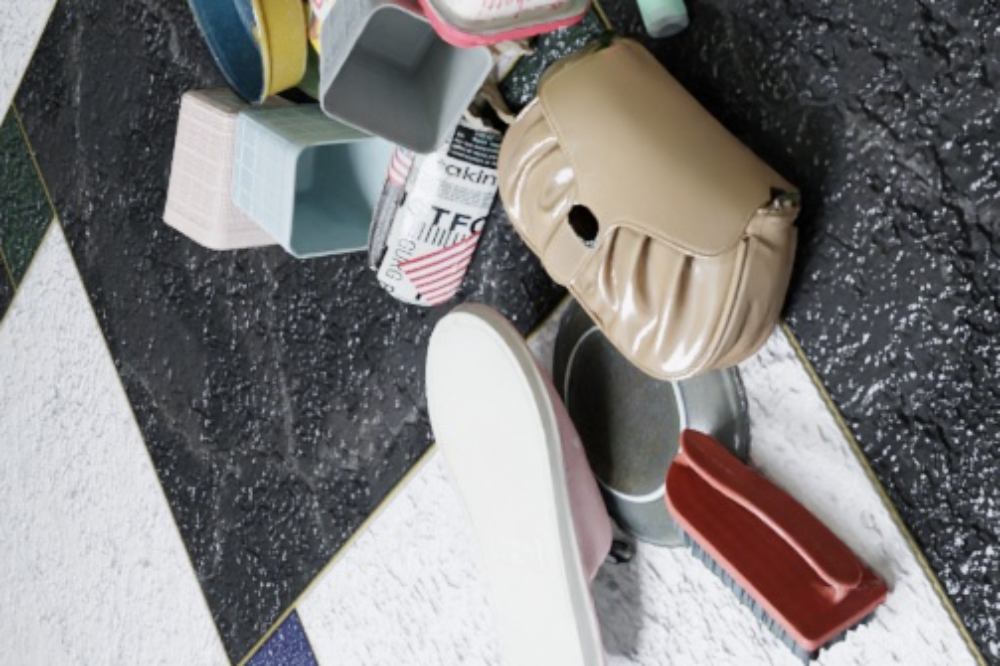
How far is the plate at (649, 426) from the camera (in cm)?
115.6
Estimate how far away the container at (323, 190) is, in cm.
138.6
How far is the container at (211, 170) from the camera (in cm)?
147.2
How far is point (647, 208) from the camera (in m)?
1.031
